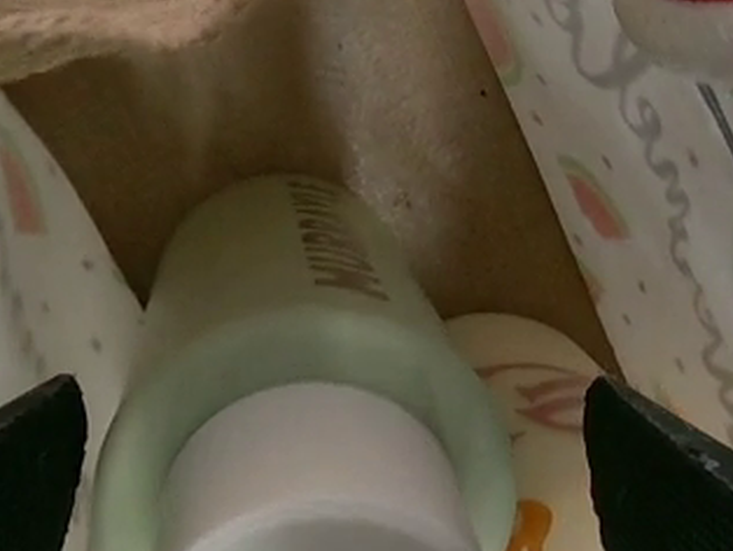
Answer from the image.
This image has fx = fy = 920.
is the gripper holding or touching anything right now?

it doesn't look like it's gripping anything, its black fingers are spread apart on either side of a pale green bottle.

Let me know the depth of the spot at (306, 477). Report lengths in inches. Use a full sentence.

As far as I can tell, the spot at (306, 477) is 4.5 inches from the camera.

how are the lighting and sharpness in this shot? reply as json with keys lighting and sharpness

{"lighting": "dim", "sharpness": "a bit blurry"}

From where this photo was taken, how far away is the spot at pixel (145, 157), in inches? Use a full sentence.

The camera sees the spot at pixel (145, 157) at a depth of 9.7 inches.

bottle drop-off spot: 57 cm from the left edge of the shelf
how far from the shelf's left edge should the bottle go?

57 cm

Give me the range from the camera to the spot at pixel (645, 190). Report lengths in inches. Use a full sentence.

Relative to the camera, the spot at pixel (645, 190) sits at a depth of 7.5 inches.

whether the spot at pixel (414, 472) is farther from the viewer than the spot at pixel (484, 449)
Reply YES or NO.

NO

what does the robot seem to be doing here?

it looks like it's reaching in to pick something up, or has just put it down.

